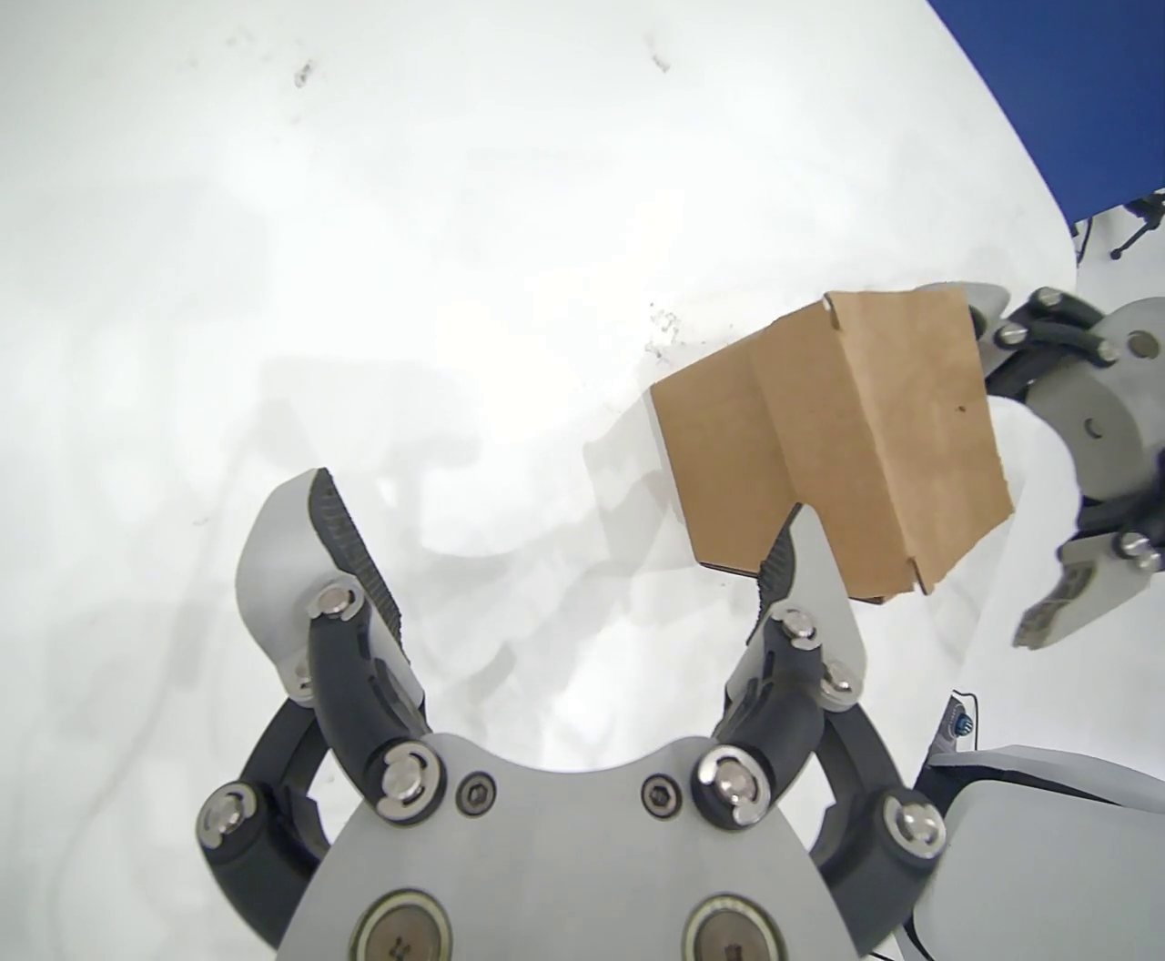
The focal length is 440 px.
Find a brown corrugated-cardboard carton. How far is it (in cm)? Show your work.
Pixel: (851, 409)
Opposite edges: (801, 310), (864, 598)
Size in the image = sqrt((864 - 801)^2 + (598 - 310)^2) = 295 px
Physical size ≈ 8.2 cm
Distance = focal length * physical size / size in the image = 440 * 8.2 / 295 = 12.2 cm
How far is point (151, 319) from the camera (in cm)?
12.5
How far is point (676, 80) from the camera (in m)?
0.200
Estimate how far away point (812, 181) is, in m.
0.229
